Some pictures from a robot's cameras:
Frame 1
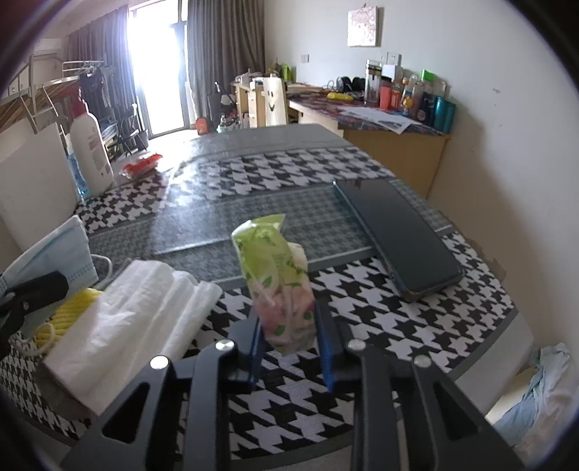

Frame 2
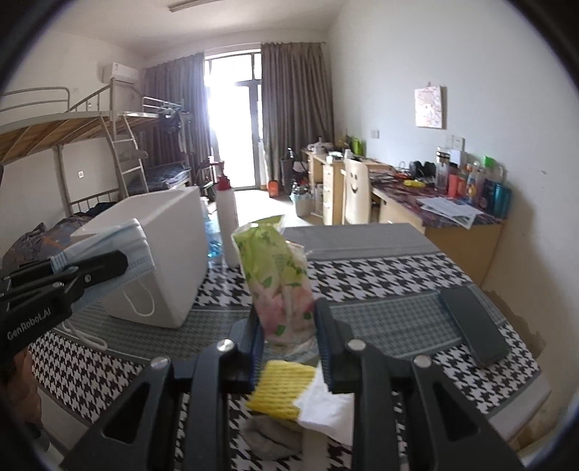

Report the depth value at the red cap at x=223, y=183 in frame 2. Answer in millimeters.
~371 millimetres

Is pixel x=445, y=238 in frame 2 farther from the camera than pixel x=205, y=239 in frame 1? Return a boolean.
true

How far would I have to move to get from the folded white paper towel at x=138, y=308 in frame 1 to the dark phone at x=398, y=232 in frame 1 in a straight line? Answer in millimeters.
~218 millimetres

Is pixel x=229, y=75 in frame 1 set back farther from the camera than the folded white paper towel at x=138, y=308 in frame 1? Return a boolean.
true

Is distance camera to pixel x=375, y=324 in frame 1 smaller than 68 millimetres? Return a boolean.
false

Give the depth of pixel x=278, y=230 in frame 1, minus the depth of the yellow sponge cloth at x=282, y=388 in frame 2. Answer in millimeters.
-53 millimetres

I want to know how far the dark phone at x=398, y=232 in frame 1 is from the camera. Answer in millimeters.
~190 millimetres

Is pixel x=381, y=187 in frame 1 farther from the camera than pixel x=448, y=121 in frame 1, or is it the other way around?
pixel x=448, y=121 in frame 1

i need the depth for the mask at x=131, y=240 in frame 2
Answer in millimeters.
~138 millimetres

